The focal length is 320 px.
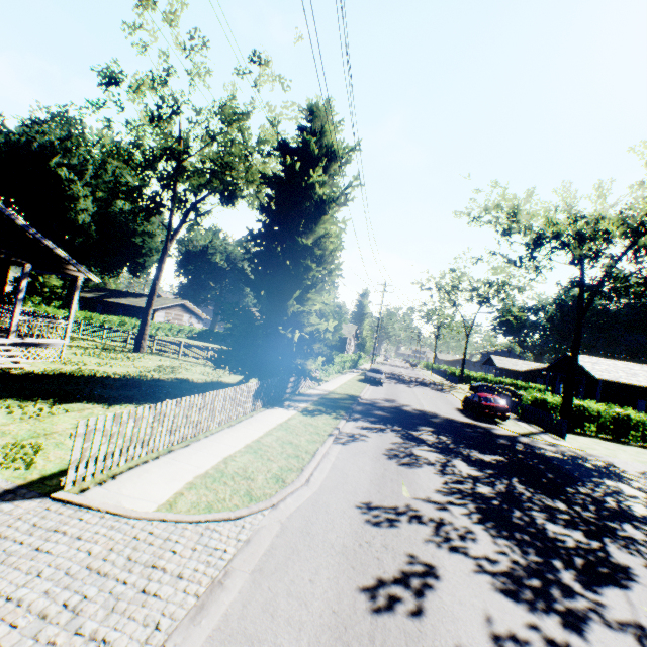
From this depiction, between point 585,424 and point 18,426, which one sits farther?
point 585,424

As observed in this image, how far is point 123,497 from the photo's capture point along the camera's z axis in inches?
225

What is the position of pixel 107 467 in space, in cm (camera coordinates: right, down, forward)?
(-431, 287, 645)

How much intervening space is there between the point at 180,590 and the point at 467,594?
13.7ft

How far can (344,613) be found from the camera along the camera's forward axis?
13.8ft

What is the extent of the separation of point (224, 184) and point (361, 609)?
2911 centimetres

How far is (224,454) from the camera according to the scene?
837 cm

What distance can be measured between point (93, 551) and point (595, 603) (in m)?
7.80

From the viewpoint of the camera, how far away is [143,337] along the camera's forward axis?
2462 centimetres

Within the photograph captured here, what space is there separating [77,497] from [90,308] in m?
60.1

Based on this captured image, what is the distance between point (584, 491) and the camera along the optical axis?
1073 centimetres

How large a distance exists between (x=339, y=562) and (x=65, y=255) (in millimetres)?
17718

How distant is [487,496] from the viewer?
8.89 metres

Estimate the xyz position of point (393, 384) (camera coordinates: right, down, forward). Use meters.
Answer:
(7.74, 6.74, 35.62)

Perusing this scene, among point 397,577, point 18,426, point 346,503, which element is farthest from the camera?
point 18,426

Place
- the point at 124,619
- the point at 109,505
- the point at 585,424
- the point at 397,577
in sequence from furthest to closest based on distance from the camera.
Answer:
the point at 585,424
the point at 109,505
the point at 397,577
the point at 124,619

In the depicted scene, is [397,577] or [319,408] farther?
[319,408]

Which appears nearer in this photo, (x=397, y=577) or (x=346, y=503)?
(x=397, y=577)

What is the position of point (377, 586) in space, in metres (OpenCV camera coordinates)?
(0.80, 3.88, 4.77)

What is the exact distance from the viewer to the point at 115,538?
4738mm

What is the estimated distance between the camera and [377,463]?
1002cm

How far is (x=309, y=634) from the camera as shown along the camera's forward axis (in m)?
3.80

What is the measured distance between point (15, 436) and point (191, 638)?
7.03 meters
